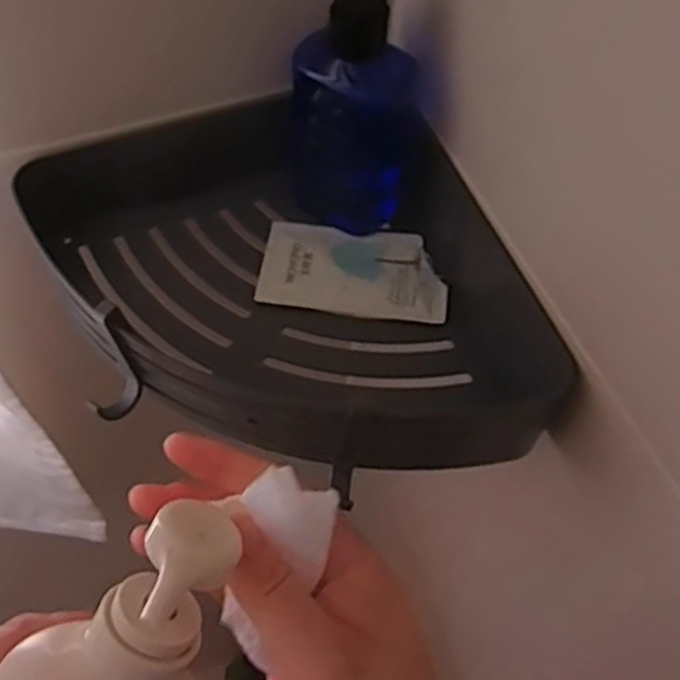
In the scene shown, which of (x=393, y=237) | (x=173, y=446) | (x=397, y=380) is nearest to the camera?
(x=173, y=446)

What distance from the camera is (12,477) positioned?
62.5 centimetres

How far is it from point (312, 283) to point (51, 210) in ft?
0.51

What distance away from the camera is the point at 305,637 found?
0.24m

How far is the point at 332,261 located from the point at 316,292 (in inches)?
0.95

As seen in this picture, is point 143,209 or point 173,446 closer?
point 173,446

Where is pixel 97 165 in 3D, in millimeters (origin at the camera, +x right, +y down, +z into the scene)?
(-139, -101, 436)

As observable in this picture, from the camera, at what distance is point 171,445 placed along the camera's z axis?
286 millimetres

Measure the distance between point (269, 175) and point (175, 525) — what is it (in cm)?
28.1

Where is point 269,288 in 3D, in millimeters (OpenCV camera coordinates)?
(-39, -28, 423)

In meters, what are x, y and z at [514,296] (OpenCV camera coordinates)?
(0.085, -0.022, 0.411)

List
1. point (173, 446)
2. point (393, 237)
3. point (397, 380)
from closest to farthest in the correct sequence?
point (173, 446) < point (397, 380) < point (393, 237)

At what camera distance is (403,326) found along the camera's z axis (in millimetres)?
416

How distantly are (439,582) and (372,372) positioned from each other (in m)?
0.18

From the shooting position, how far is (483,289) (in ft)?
1.37

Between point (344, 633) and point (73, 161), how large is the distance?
12.14 inches

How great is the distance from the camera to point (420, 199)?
449 millimetres

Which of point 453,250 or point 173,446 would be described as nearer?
point 173,446

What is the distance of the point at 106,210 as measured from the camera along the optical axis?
0.45 meters

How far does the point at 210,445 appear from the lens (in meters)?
0.28

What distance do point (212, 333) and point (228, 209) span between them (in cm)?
8.9

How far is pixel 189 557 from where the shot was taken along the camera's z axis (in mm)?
221
